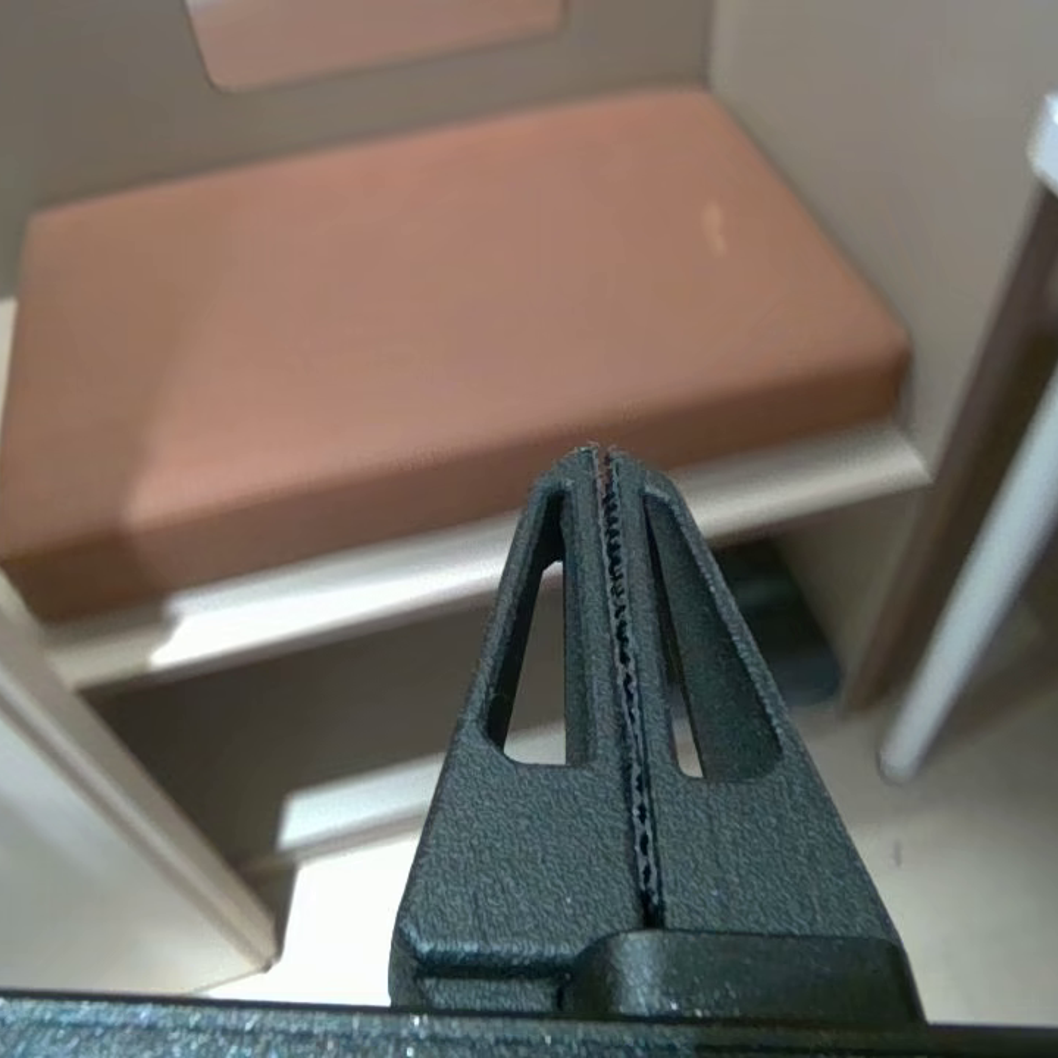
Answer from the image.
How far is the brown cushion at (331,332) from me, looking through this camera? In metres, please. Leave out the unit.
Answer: 0.755
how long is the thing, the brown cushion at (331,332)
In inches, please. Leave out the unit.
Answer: 26.6
